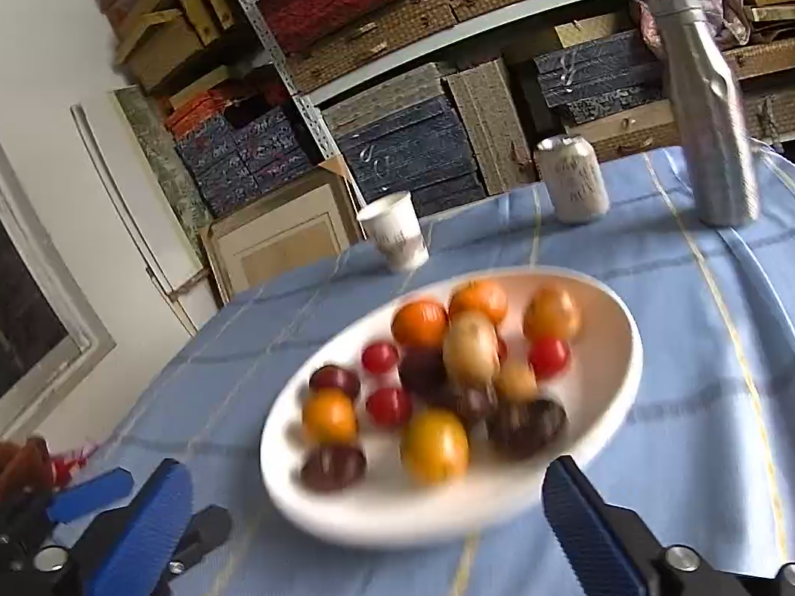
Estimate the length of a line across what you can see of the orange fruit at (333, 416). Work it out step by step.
Actual size ≈ 3.6 cm
Opposite edges: (302, 416), (355, 416)
Size in pixels = 355 - 302 = 53 px
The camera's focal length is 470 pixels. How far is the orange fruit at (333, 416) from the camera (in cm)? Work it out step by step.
Depth = focal length × actual size / size in pixels = 470 × 3.6 / 53 = 31.9 cm
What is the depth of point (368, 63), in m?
1.200
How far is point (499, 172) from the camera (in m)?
1.312
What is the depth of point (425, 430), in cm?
23.9
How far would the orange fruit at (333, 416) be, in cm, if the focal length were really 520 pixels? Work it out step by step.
Depth = focal length × actual size / size in pixels = 520 × 3.6 / 53 = 35.3 cm
